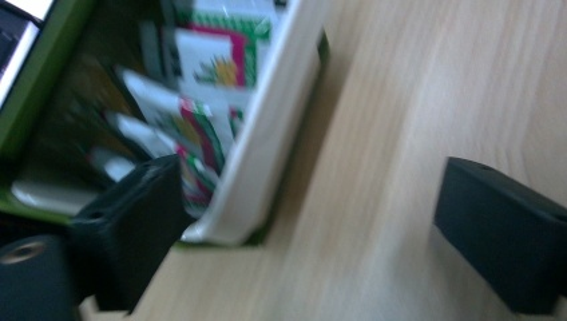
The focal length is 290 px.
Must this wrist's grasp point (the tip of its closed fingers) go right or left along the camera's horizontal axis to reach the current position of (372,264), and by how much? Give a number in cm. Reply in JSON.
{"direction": "right", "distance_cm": 3.0}

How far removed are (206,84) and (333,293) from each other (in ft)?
0.394

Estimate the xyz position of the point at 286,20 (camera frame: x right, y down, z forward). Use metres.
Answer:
(0.001, -0.061, 0.127)

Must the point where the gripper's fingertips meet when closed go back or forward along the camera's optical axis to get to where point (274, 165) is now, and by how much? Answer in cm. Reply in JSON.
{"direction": "forward", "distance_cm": 2.4}

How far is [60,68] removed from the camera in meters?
0.112

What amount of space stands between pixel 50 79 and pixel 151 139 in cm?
4.2

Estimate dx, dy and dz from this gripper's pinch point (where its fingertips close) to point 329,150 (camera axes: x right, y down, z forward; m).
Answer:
(0.017, -0.013, 0.055)

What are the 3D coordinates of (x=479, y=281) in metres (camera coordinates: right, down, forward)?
(0.068, 0.042, 0.100)

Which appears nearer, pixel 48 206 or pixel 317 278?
pixel 48 206

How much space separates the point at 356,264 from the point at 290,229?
46mm

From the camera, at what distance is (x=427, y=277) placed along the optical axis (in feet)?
0.365

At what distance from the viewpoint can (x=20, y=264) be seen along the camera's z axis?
0.052m

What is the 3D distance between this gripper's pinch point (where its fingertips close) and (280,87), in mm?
44

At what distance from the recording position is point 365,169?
0.147m

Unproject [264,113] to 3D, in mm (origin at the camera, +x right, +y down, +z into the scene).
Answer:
(-8, -20, 124)

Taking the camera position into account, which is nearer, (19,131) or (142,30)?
(19,131)

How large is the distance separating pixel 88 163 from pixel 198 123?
0.162ft

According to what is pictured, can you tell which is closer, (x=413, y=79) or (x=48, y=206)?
(x=48, y=206)

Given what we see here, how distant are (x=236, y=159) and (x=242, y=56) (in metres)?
0.055

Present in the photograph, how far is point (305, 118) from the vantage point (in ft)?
0.631

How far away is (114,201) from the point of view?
0.065 m

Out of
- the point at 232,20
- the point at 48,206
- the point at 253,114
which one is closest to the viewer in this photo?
the point at 48,206

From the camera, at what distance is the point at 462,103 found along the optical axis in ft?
0.410

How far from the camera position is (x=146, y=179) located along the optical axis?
0.252 feet

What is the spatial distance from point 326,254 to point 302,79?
0.286 feet

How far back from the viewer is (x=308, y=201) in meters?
0.166

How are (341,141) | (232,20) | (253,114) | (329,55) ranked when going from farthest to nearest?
(329,55)
(341,141)
(232,20)
(253,114)
